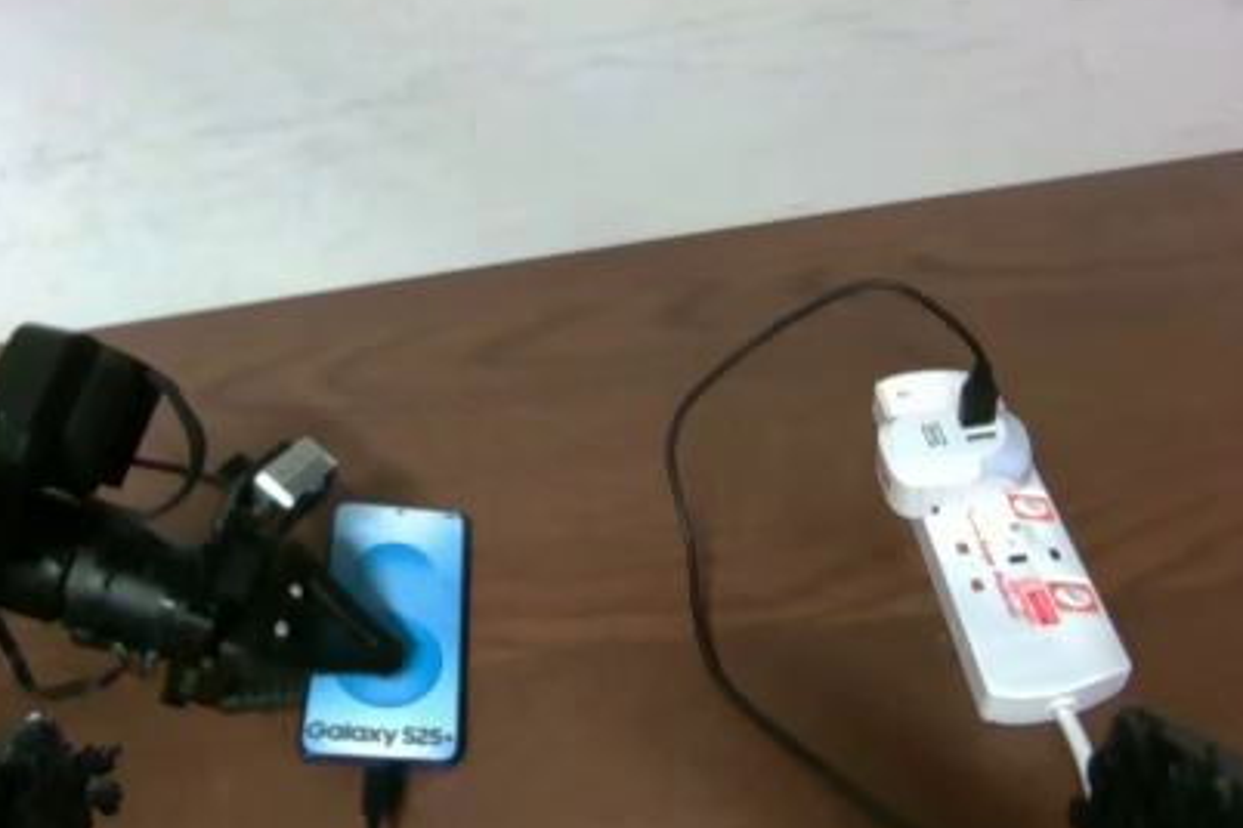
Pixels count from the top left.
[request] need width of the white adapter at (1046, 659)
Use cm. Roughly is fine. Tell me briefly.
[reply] 7 cm
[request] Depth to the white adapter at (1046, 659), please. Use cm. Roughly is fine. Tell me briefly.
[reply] Depth: 43 cm.
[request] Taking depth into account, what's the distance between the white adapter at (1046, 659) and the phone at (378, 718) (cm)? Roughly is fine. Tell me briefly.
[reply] Roughly 30 cm in a straight line.
